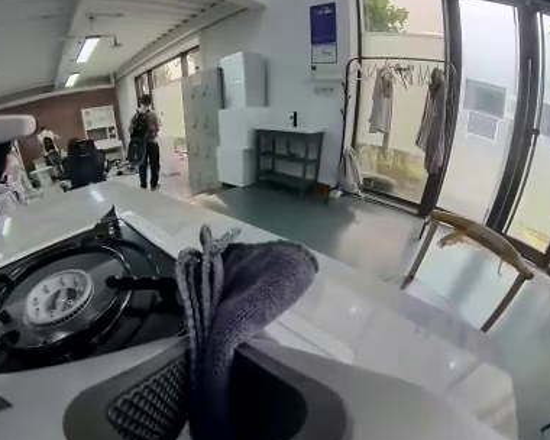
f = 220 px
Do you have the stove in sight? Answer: yes
